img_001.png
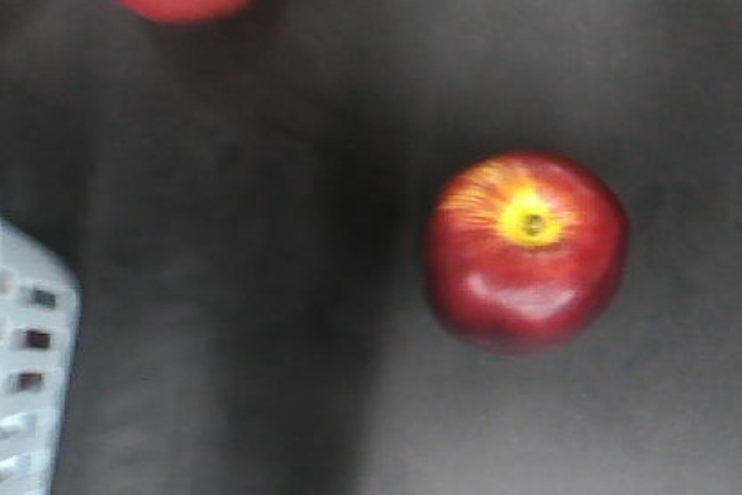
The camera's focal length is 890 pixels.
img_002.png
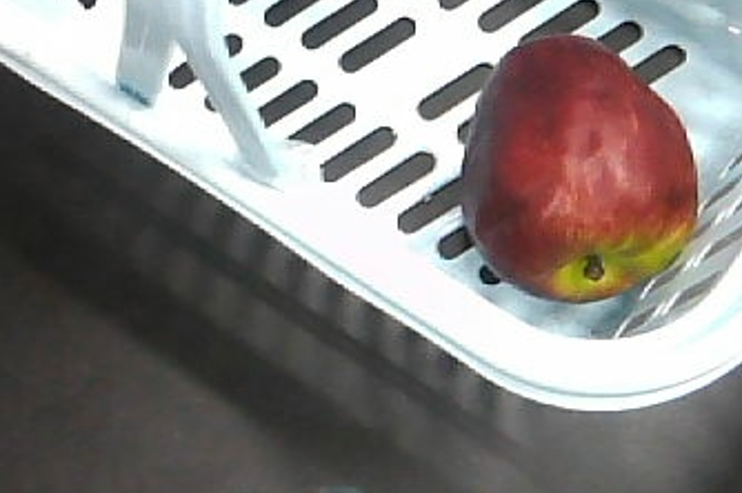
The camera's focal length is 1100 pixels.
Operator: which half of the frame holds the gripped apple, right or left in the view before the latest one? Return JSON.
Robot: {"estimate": "right"}
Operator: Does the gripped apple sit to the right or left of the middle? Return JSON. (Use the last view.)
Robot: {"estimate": "right"}
